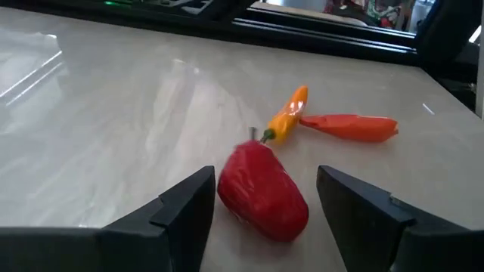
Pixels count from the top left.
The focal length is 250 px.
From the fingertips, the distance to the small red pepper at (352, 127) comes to 0.10 m.
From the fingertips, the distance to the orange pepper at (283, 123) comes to 0.07 m.
